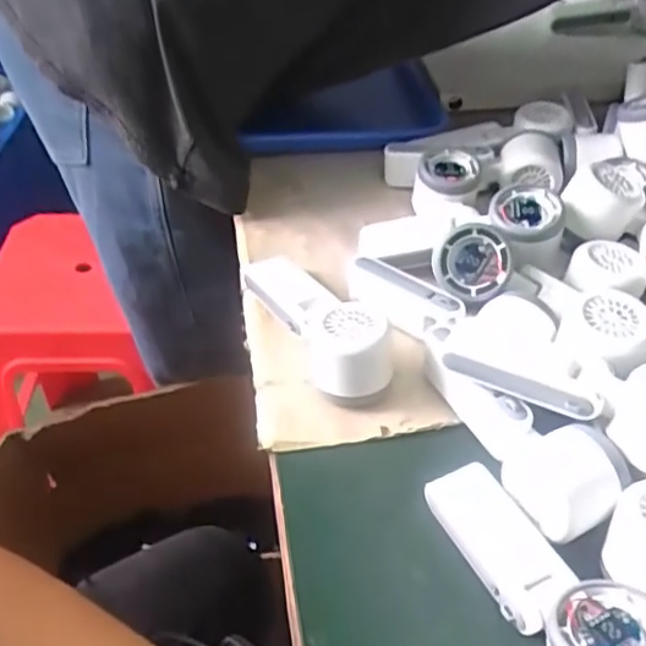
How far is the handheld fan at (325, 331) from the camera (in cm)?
54.9
